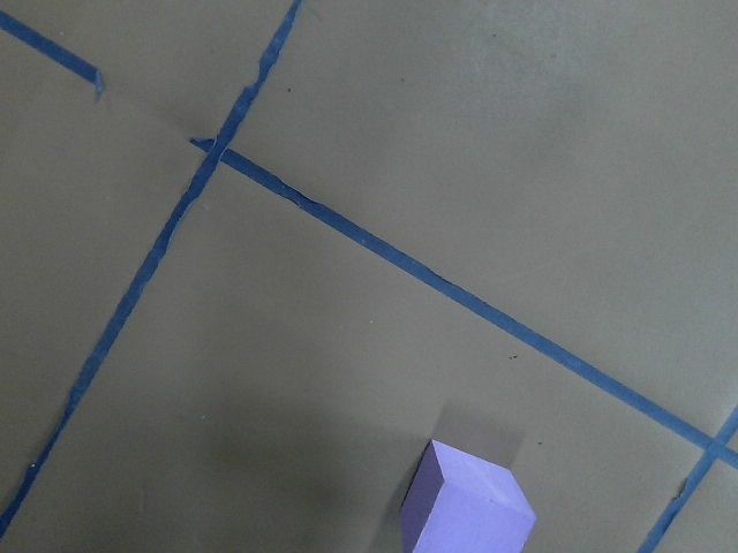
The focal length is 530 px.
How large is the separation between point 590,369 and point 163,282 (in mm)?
296

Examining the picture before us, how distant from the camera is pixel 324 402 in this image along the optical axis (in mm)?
365

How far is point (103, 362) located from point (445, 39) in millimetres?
311

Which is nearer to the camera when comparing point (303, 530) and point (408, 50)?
point (408, 50)

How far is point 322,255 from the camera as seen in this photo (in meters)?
0.355

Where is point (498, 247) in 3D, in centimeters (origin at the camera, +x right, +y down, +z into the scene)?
(8.6, -1.9, 35.7)

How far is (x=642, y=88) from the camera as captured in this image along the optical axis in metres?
0.348

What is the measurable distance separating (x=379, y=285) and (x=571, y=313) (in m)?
0.132

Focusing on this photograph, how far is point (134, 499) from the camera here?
1.210ft

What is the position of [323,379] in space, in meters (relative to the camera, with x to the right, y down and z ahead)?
(-0.032, 0.072, 0.363)

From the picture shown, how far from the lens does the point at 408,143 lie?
0.349 m

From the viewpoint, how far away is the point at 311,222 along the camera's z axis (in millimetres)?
353

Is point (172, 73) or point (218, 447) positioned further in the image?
point (218, 447)

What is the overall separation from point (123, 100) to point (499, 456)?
0.346 meters

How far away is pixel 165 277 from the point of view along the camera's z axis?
1.164 ft

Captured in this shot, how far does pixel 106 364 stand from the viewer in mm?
360

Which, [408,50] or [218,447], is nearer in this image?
[408,50]

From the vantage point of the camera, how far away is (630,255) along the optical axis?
0.359 meters

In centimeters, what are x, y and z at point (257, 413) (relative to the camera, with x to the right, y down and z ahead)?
(-7.7, 9.5, 36.5)

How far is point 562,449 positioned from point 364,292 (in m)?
0.177

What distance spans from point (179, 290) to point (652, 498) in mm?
359
